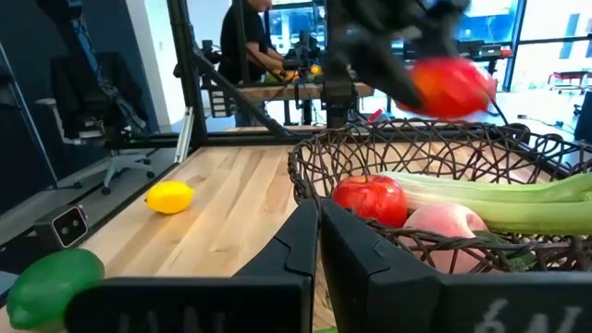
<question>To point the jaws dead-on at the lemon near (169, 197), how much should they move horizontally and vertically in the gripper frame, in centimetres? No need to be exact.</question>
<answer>20 centimetres to the left, then 15 centimetres down</answer>
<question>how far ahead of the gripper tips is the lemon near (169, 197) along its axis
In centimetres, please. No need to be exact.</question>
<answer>roughly 32 centimetres</answer>
